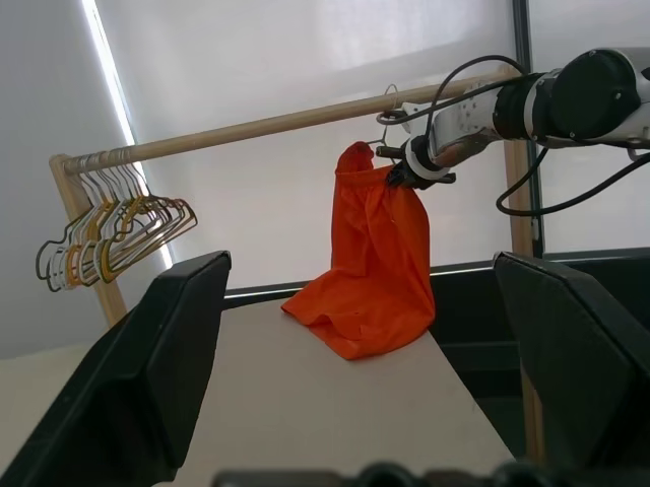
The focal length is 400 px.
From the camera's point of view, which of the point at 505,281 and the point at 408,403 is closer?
the point at 505,281

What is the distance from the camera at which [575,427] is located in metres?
0.07

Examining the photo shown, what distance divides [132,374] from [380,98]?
635 mm

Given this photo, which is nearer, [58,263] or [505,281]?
[505,281]

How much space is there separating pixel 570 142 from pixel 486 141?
0.354 ft

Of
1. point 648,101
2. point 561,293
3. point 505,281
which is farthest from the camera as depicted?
point 648,101

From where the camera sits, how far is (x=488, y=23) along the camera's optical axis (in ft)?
3.48

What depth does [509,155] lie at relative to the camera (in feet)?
1.97

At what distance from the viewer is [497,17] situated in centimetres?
105.2

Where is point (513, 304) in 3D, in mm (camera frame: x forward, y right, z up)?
(98, 46, -15)

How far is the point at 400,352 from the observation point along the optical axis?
512 mm

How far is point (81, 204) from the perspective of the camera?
0.70 meters

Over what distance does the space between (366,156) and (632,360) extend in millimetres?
614

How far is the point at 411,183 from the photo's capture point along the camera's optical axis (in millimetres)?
552

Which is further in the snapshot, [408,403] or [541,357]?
[408,403]

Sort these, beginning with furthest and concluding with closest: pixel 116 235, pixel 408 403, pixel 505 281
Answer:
pixel 116 235 → pixel 408 403 → pixel 505 281

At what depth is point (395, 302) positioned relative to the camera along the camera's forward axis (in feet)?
2.04

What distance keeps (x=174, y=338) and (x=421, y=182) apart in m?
0.51

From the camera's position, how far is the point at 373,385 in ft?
1.50

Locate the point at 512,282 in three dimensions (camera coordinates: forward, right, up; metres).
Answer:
(0.099, 0.046, -0.009)

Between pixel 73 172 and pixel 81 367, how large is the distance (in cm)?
75.5

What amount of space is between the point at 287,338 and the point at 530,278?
21.60 inches

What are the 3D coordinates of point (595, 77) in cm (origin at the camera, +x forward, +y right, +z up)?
(29.5, 20.3, 12.5)
